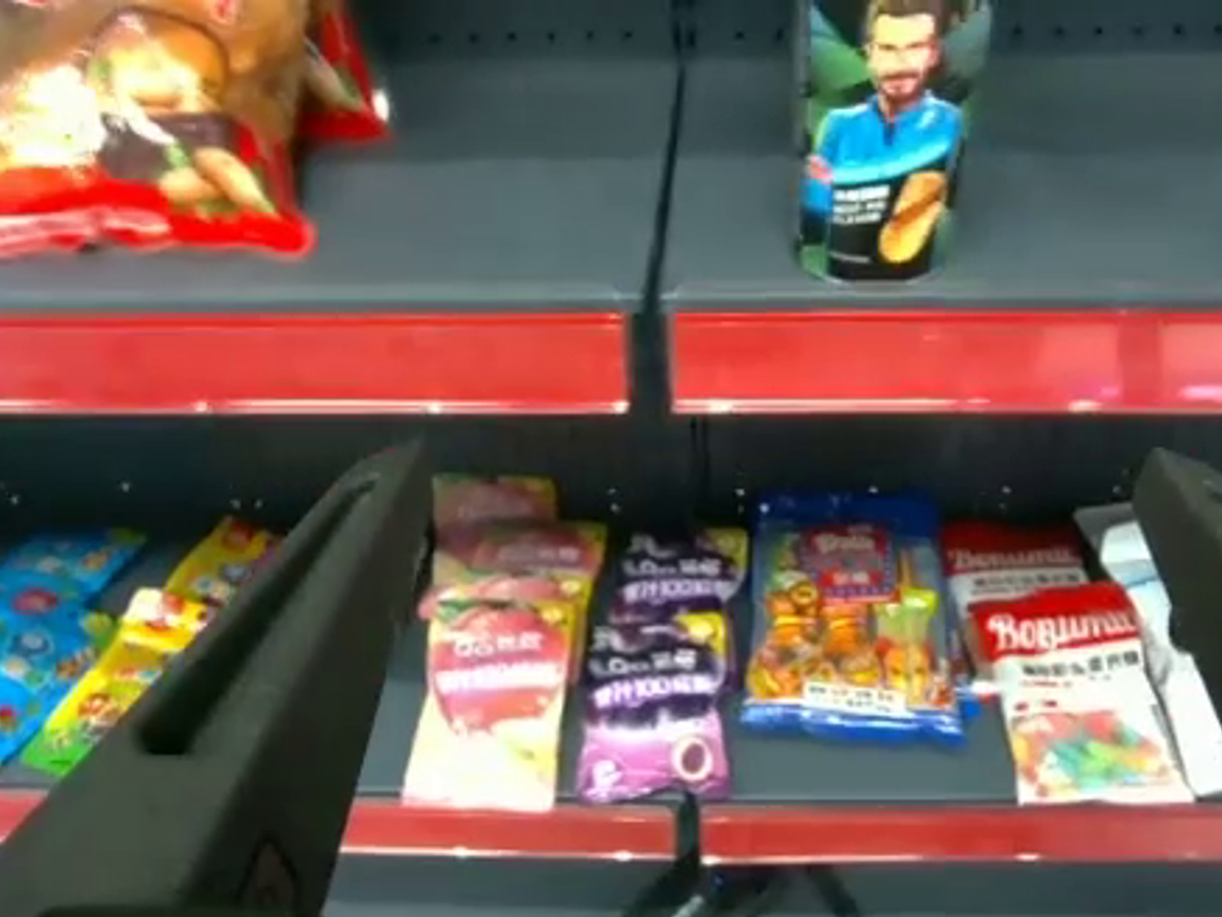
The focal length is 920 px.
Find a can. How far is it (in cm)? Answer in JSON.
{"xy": [893, 54], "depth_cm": 30.8}
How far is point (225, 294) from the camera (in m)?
0.381
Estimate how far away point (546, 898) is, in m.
1.006
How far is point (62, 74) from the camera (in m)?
0.402
